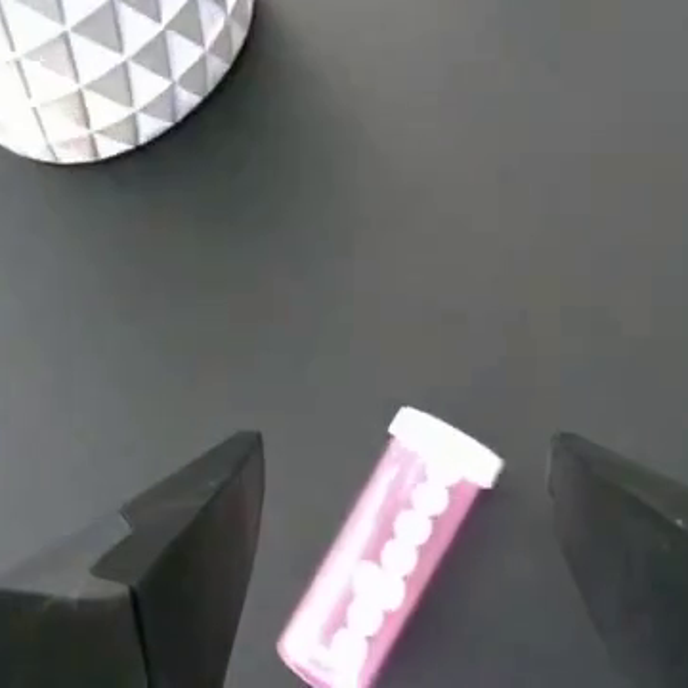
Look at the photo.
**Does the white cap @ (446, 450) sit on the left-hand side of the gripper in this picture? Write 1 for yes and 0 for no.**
0

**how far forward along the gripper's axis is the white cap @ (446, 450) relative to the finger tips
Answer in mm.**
Around 27 mm

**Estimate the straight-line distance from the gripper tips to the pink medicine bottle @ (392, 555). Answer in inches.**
Around 1.5 in

